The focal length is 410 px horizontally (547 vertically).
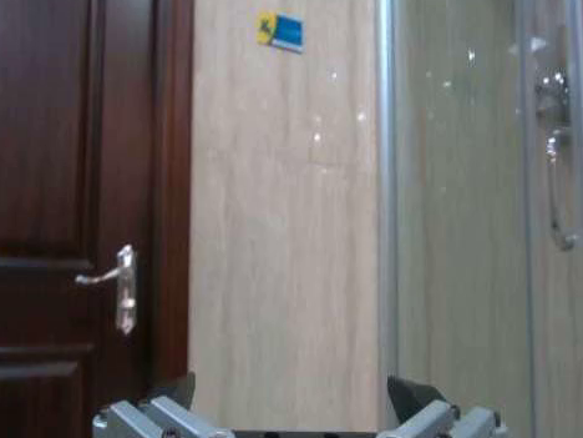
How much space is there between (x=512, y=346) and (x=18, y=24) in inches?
42.57

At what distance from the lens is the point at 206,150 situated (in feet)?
2.88

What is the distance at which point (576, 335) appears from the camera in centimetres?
65.8

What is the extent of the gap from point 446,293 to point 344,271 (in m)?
0.23

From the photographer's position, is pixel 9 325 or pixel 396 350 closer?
pixel 9 325

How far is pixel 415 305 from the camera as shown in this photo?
95.9 cm

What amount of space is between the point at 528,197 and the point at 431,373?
35.6cm

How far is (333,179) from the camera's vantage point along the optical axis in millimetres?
1001

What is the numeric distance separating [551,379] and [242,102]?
0.72 meters

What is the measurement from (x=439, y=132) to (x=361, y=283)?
318 mm

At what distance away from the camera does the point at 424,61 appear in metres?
1.02

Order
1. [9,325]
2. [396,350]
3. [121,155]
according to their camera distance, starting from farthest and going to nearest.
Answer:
[396,350], [121,155], [9,325]

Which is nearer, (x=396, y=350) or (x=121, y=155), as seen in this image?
(x=121, y=155)

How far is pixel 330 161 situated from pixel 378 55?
0.27m

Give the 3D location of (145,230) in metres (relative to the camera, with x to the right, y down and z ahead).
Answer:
(-0.328, 0.019, 0.885)

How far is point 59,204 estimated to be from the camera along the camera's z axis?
0.82 m

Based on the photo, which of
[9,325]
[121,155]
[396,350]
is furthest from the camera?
[396,350]

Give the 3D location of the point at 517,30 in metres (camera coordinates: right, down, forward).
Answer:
(0.414, -0.258, 0.775)

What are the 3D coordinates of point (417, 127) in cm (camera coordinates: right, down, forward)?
(30.9, -16.7, 102.0)

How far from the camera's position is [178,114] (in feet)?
2.78

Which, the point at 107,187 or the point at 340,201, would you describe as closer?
the point at 107,187

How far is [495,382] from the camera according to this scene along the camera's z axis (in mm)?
758

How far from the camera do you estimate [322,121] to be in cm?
100.7
